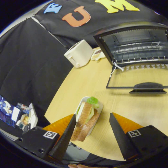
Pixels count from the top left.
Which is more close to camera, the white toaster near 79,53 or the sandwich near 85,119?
sandwich
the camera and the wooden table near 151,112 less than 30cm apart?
yes
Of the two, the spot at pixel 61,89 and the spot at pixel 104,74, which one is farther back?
spot at pixel 61,89
